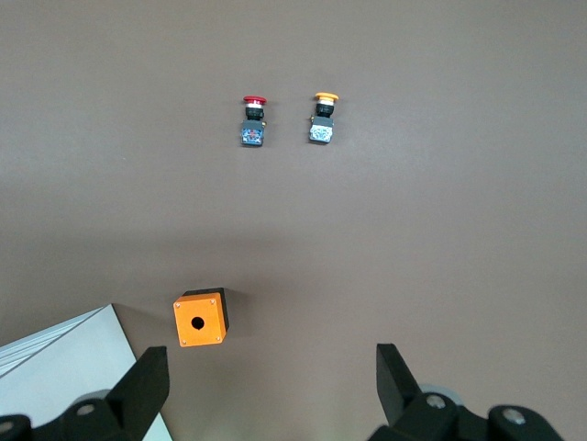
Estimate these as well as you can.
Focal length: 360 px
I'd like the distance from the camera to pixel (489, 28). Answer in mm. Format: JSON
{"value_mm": 581}
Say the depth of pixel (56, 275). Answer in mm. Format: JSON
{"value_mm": 645}
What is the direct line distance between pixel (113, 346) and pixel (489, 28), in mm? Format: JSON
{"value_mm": 831}
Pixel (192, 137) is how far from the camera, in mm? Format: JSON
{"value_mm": 612}
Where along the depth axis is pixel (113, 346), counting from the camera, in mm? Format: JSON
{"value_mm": 608}
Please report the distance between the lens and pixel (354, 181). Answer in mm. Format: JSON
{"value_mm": 618}
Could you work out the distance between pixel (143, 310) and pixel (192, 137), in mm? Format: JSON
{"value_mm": 327}
